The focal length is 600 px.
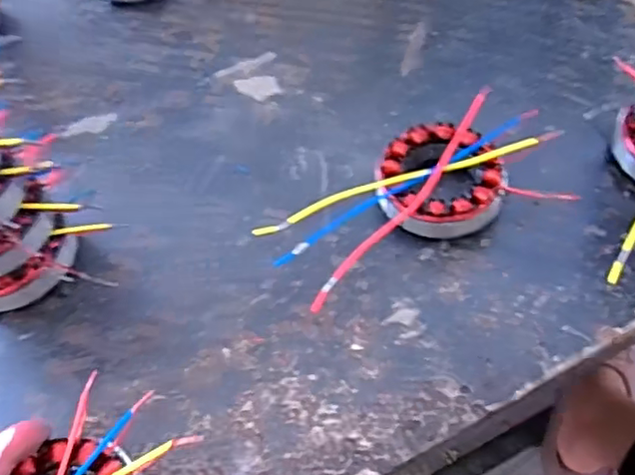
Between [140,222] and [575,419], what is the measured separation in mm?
512

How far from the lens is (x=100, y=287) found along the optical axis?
415mm

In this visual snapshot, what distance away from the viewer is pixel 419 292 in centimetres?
39.8

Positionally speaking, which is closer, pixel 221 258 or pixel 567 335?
pixel 567 335

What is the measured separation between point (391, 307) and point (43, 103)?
0.35 meters

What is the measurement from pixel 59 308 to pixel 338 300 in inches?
7.48

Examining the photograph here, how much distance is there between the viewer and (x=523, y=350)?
0.37 meters

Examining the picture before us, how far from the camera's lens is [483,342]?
37.3 centimetres

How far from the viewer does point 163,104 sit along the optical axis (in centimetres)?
51.9

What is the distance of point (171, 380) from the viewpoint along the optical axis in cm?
37.6

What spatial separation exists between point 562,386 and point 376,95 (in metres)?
0.41

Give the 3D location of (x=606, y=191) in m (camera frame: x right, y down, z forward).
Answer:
(0.206, -0.033, 0.430)

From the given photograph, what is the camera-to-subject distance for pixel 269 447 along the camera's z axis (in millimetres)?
350

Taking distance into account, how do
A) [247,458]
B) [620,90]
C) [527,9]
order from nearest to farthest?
[247,458]
[620,90]
[527,9]

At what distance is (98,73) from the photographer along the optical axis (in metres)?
0.55

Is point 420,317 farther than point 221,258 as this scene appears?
No

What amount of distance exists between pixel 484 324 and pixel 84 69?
0.42m

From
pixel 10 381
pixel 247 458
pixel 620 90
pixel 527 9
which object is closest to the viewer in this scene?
pixel 247 458

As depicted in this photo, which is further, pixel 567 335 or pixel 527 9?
pixel 527 9

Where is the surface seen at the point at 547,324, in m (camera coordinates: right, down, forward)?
(0.144, 0.055, 0.377)

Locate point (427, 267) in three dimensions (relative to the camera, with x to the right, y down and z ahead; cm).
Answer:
(7.5, 2.1, 40.9)

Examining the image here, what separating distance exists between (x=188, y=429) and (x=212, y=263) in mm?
115

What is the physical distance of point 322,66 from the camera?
528 mm
